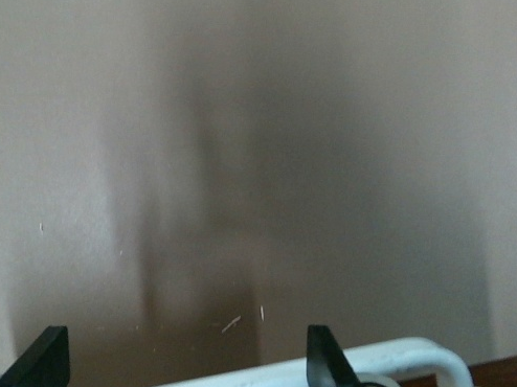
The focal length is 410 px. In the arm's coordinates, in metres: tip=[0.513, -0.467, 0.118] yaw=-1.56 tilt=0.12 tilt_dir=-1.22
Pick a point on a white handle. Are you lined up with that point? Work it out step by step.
White handle: at (293, 377)
Where the gripper would land: (179, 261)
Offset right in the picture ≈ 0.041 m
Offset up in the picture ≈ -0.014 m
Picture right, in the arm's axes = (cos(yaw), sin(yaw)) = (cos(-1.56), sin(-1.56)) = (0.011, -1.000)
Picture up, in the arm's axes = (-sin(yaw), cos(yaw)) = (1.000, 0.011)
Move = offset right × picture right + offset up × picture up = 0.041 × (0.011, -1.000) + (-0.014) × (1.000, 0.011) = (-0.014, -0.041) m
New position = tip + move = (0.513, -0.467) + (-0.014, -0.041) = (0.499, -0.508) m
Distance to move = √((-0.014)² + (-0.041)²) = 0.043 m
Lined up (within 0.02 m)? 0.043 ≥ 0.02, so no
